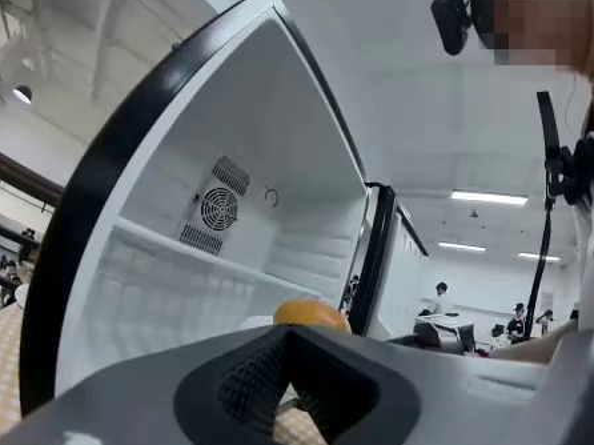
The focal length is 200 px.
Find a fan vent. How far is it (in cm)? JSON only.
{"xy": [219, 209], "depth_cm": 35.0}
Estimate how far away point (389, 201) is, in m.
0.402
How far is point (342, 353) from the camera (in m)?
0.075
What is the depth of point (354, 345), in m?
0.081
